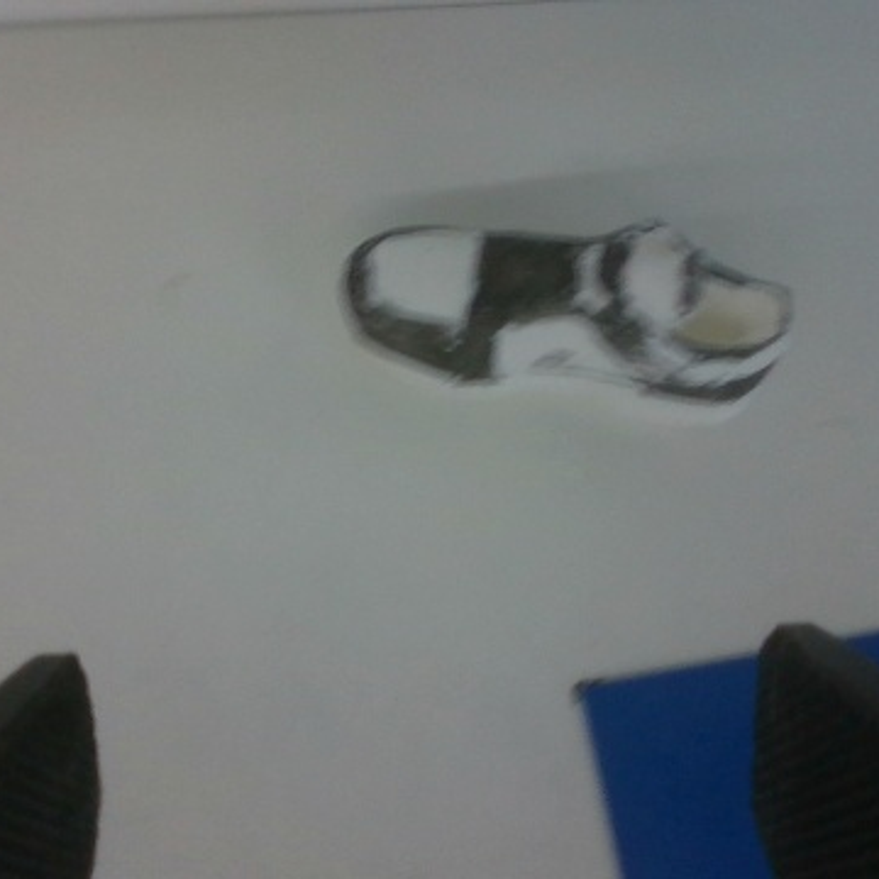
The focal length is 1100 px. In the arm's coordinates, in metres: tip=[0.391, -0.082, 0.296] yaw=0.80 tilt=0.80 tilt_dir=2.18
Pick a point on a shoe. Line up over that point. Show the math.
Shoe: at (570, 311)
Where the gripper would land: (276, 853)
Gap right in the image ≈ 0.097 m
Gap up in the image ≈ 0.171 m
Image right, in the arm's axes = (cos(yaw), sin(yaw)) = (cos(0.80), sin(0.80)) = (0.697, 0.717)
Image up, in the arm's axes = (-sin(yaw), cos(yaw)) = (-0.717, 0.697)
Move = gap right × image right + gap up × image up = 0.097 × (0.697, 0.717) + 0.171 × (-0.717, 0.697) = (-0.055, 0.189) m
Target = tip + move = (0.391, -0.082) + (-0.055, 0.189) = (0.336, 0.107) m
Length of the move = √((-0.055)² + 0.189²) = 0.197 m
Lined up before moving (within 0.02 m)? 0.197 ≥ 0.02, so no
